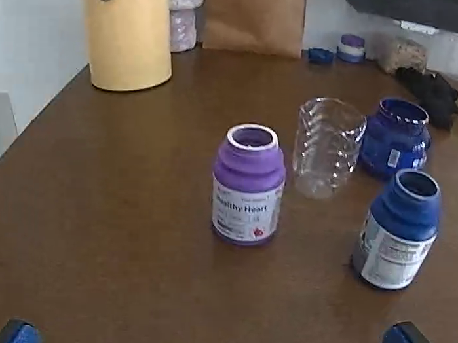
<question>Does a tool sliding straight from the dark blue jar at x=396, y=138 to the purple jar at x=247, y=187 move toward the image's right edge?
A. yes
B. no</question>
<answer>B</answer>
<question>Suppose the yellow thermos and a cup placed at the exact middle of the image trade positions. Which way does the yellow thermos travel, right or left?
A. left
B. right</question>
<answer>B</answer>
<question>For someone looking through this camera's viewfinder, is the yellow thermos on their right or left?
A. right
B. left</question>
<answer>B</answer>
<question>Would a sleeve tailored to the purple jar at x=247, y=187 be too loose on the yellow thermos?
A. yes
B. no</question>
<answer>B</answer>
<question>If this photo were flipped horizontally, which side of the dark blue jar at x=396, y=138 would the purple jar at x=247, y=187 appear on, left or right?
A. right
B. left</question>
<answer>A</answer>
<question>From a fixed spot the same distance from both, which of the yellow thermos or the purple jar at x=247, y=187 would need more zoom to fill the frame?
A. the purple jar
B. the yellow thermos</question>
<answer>A</answer>
